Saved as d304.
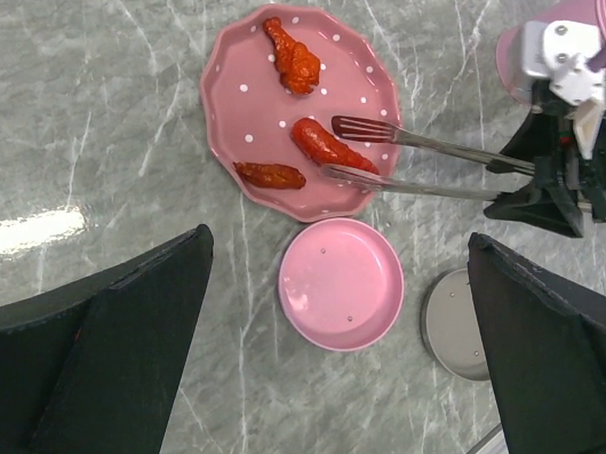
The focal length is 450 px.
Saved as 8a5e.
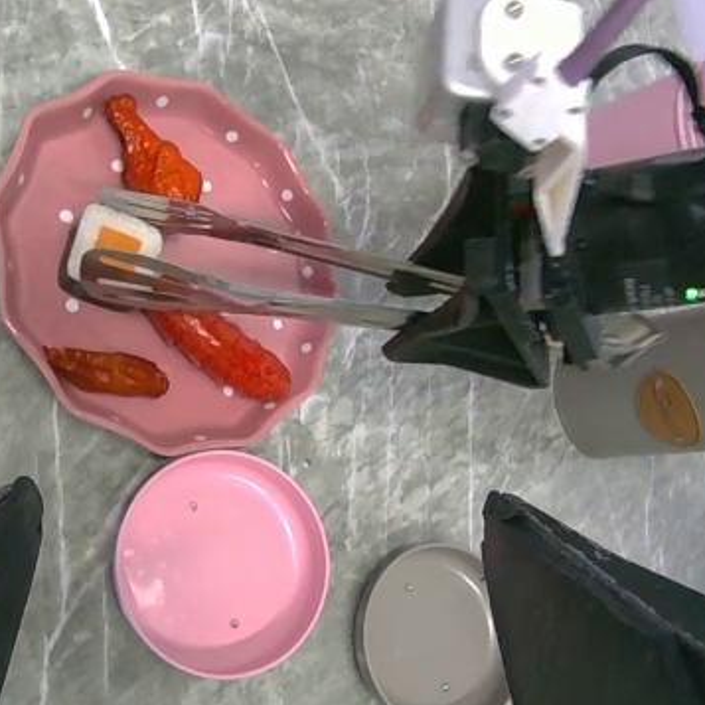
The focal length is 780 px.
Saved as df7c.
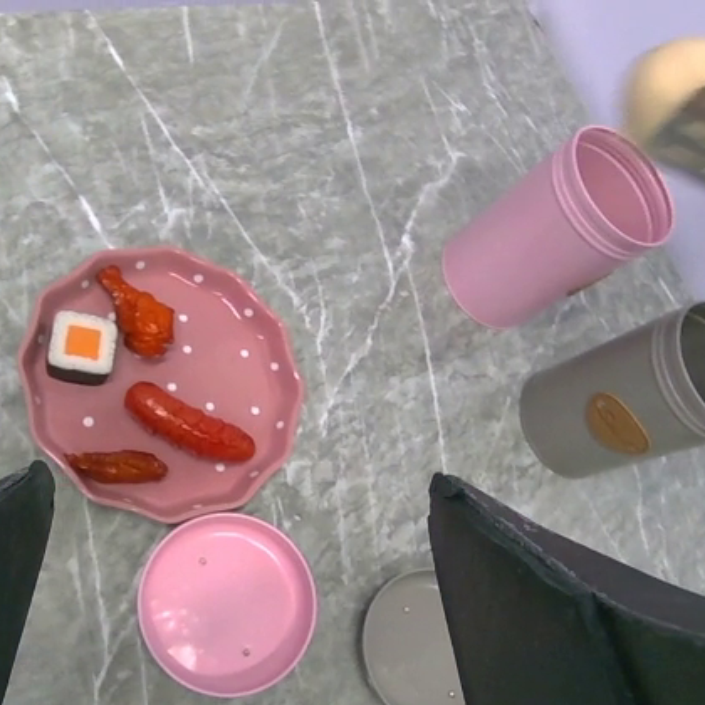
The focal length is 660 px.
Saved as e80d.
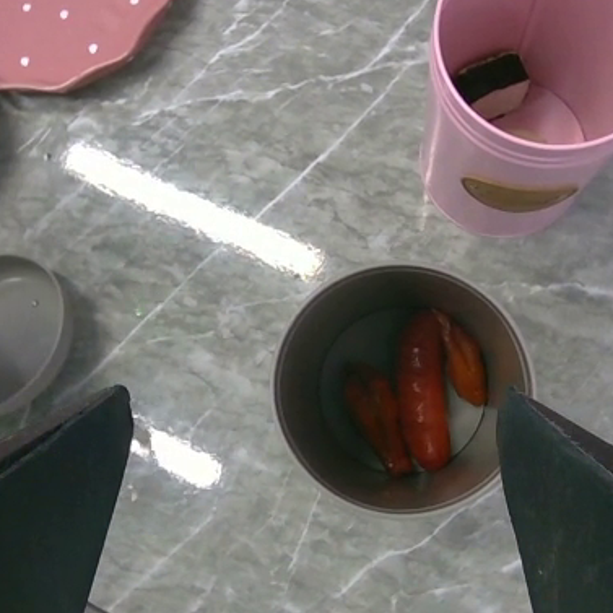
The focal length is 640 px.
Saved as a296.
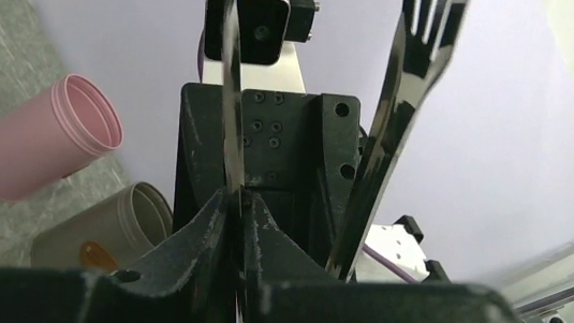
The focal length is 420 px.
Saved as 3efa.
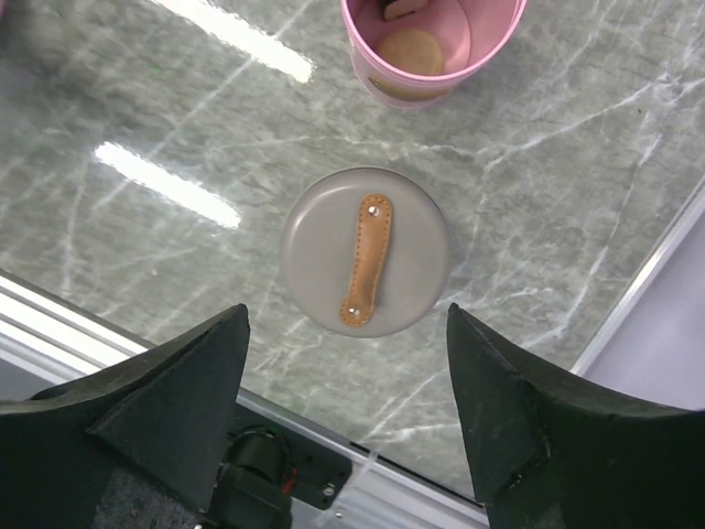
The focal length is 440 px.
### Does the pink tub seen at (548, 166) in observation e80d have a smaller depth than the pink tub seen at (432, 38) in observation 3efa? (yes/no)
yes

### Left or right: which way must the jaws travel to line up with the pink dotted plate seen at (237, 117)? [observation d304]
left

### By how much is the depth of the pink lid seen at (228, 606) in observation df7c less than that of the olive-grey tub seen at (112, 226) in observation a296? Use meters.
0.071

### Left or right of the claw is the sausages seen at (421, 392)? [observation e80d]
right

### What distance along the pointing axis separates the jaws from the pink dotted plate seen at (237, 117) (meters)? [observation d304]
0.202

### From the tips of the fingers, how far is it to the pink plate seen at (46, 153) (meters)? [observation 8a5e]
0.287

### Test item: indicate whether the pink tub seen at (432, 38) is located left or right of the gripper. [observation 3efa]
right

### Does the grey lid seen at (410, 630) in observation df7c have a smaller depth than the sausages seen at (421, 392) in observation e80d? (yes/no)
no

